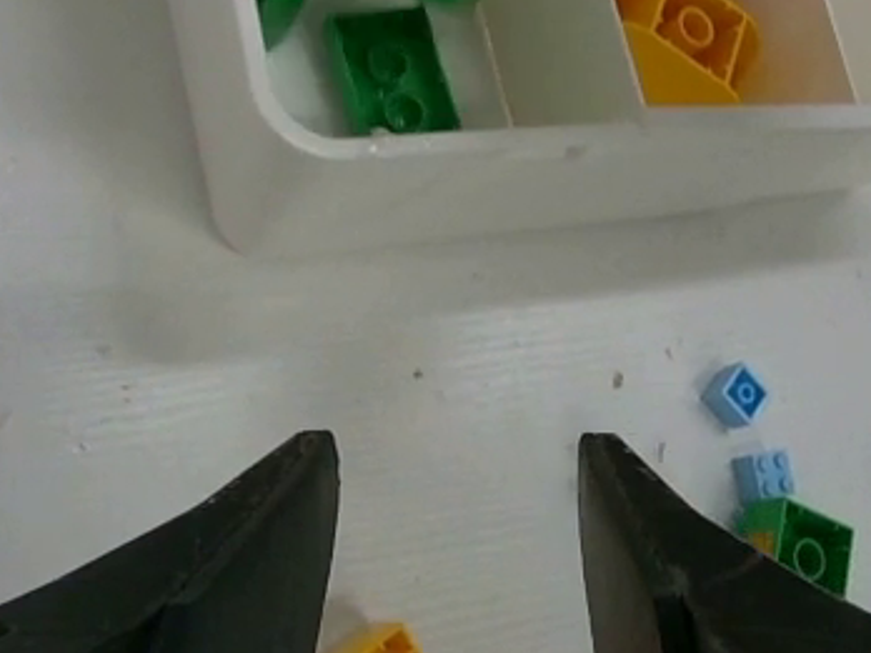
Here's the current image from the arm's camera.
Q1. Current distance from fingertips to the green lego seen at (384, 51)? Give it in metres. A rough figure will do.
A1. 0.18 m.

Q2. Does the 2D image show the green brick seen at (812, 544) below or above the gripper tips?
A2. Below.

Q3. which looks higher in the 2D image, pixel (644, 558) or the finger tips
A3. The finger tips.

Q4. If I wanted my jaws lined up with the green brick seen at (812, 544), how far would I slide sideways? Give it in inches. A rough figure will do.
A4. Right by 4 in.

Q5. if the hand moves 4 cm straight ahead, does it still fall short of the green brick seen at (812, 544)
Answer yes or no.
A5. Yes.

